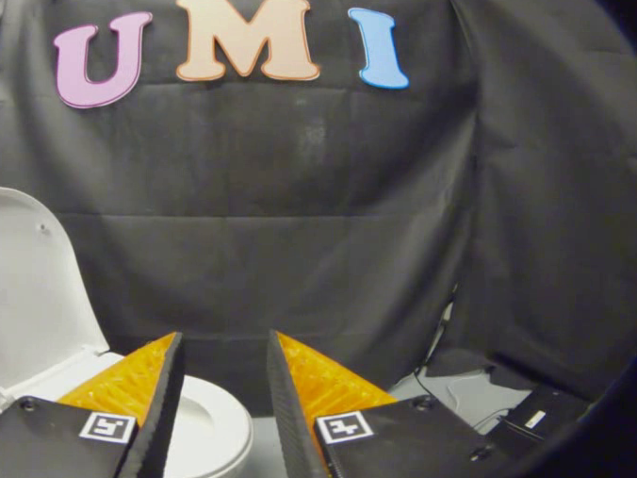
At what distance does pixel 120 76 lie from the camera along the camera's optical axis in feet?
1.751

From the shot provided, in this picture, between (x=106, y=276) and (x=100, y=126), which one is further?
(x=106, y=276)

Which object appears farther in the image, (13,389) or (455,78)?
(455,78)

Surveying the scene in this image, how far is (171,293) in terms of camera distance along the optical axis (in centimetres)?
72.0

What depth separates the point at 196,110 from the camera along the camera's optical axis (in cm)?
61.8

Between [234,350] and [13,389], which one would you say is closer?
[13,389]

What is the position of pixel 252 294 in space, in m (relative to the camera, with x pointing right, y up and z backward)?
(-0.167, -0.167, -0.778)

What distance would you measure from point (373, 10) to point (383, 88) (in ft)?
0.967

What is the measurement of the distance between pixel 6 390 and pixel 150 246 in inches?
20.83

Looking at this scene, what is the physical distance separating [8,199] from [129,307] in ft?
1.619

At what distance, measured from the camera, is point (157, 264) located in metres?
0.693

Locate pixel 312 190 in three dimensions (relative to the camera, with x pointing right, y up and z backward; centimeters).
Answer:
(-1.2, 13.4, -75.2)

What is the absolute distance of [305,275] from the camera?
2.647 ft

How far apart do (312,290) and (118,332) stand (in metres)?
0.569

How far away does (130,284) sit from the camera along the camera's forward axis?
2.251ft

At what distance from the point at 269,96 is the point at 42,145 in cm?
61.5

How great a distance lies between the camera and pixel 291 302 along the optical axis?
81.5 cm

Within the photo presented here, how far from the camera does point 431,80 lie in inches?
29.95

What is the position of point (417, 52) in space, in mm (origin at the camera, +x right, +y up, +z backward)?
(344, 603, -725)

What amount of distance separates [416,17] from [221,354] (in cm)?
132.1

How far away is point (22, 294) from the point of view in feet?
1.113
